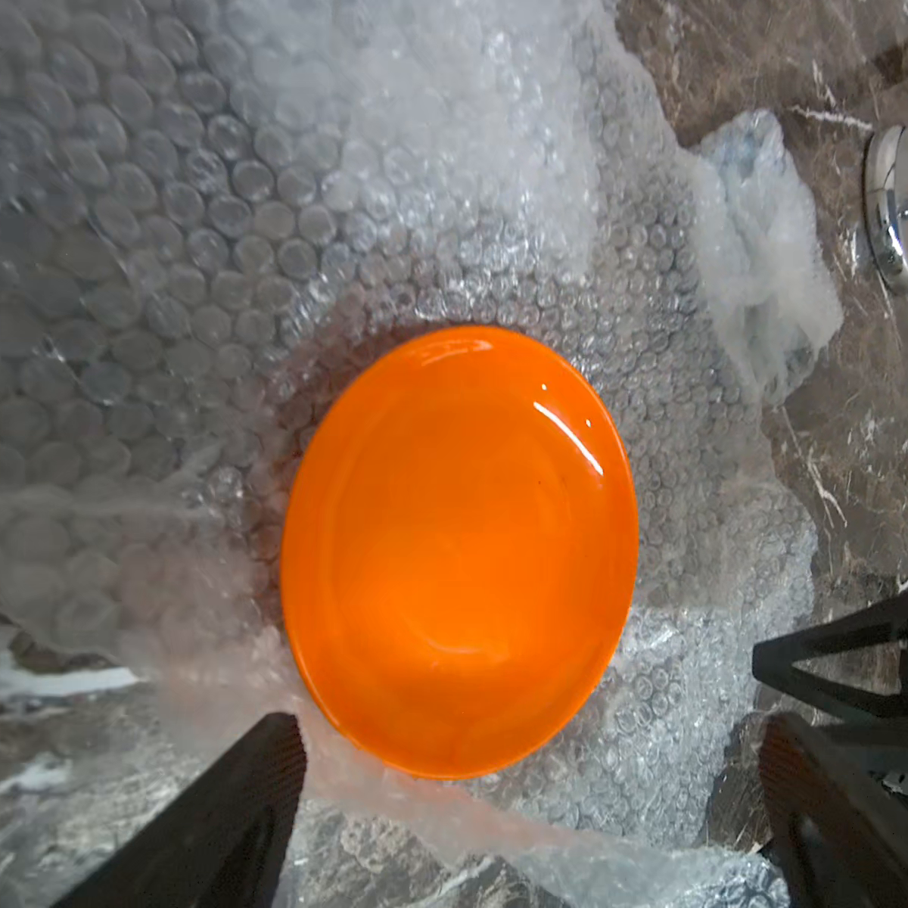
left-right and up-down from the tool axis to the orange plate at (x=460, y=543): Left: 1.0 in, then down: 1.1 in.
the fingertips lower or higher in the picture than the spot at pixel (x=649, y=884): Higher.
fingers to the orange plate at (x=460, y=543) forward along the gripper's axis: 3.8 in.
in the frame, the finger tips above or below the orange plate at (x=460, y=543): Below.
